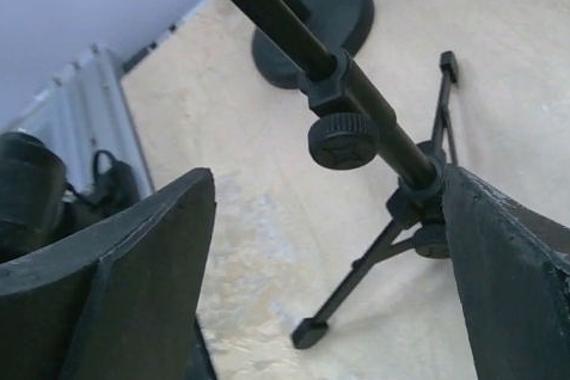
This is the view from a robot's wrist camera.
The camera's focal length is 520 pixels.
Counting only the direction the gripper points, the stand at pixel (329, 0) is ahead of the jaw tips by 27 centimeters.
